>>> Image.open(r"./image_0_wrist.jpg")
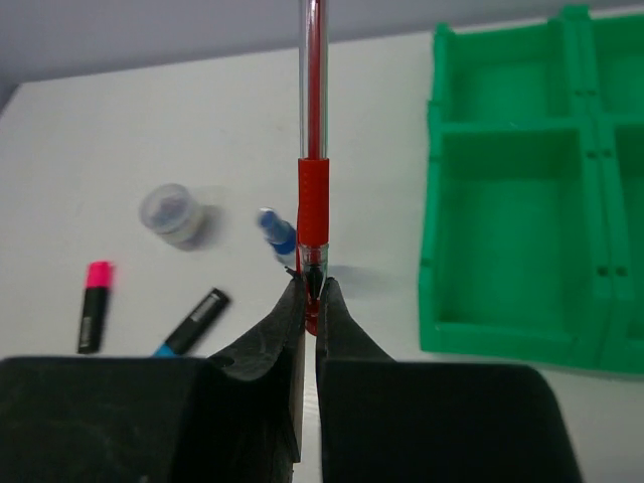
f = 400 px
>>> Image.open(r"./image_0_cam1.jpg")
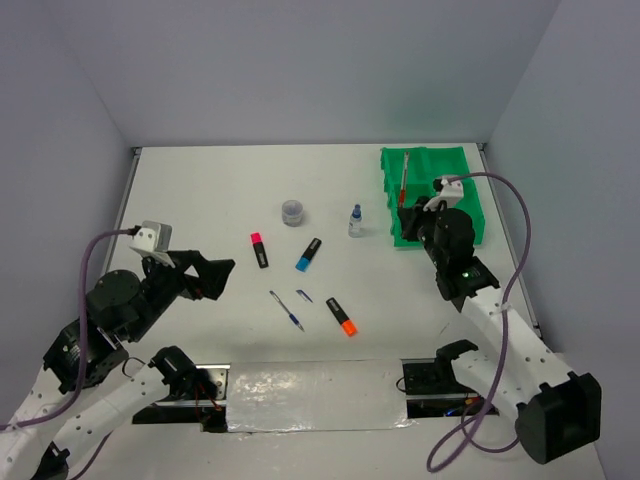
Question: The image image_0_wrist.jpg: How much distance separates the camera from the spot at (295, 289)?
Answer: About 12.9cm from the camera.

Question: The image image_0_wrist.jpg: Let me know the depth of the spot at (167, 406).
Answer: It's roughly 3.1cm from the lens.

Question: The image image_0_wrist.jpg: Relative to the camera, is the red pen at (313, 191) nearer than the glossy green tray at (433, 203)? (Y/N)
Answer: Y

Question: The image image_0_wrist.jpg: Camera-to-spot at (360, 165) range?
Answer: Estimated at 43.6cm.

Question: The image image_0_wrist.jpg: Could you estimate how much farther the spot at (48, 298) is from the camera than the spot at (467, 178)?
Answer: Estimated 9.9cm.

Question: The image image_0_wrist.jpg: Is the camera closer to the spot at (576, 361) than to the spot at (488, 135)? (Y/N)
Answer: Y

